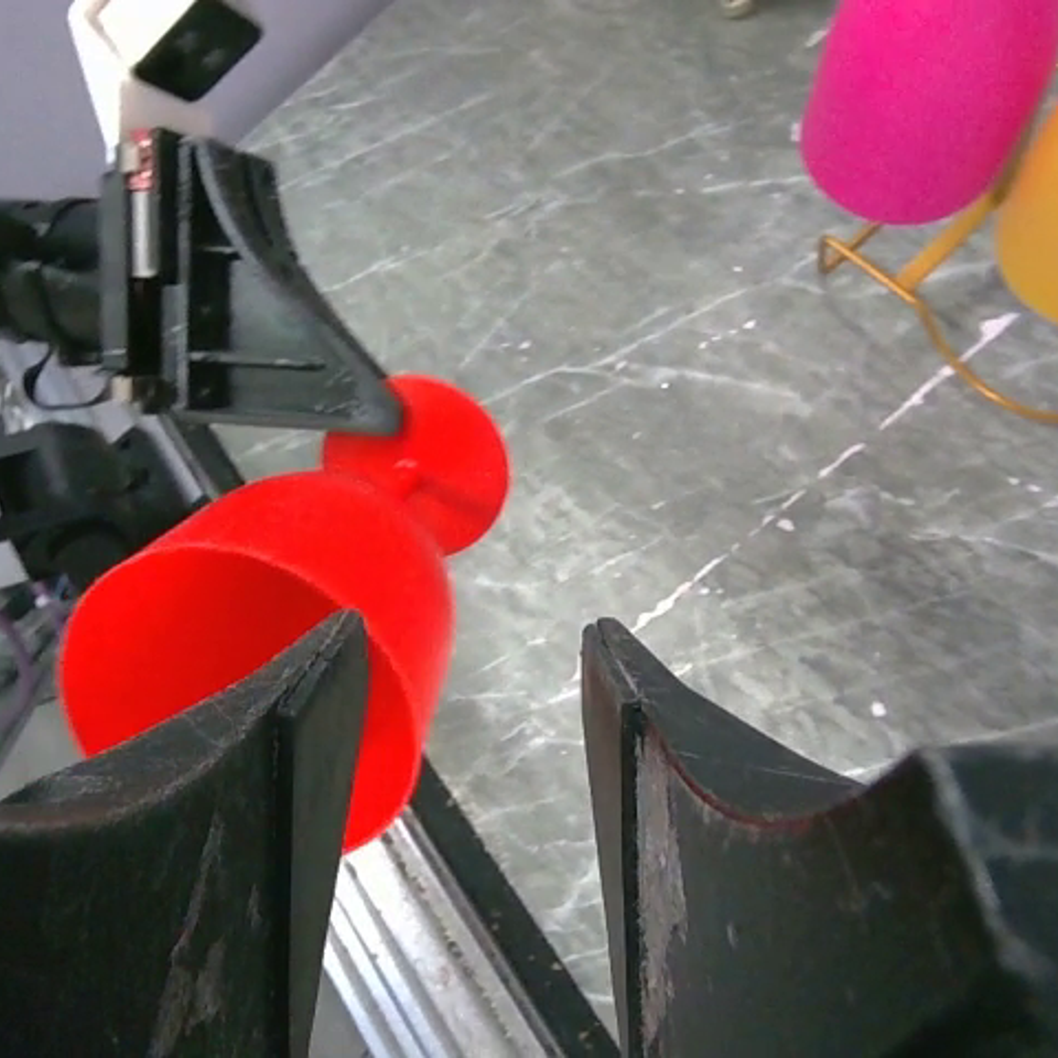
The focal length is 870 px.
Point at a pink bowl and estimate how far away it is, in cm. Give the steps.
Position in the image: (929, 87)
Edges: (805, 112), (1034, 112)
Size in pixels = 1034 − 805 = 229 px
Physical size ≈ 8.0 cm
Distance from the camera = focal length × physical size ÷ size in pixels = 870 × 8.0 ÷ 229 = 30.4 cm
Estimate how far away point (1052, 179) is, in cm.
28.0
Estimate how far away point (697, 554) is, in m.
0.511
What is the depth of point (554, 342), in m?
0.571
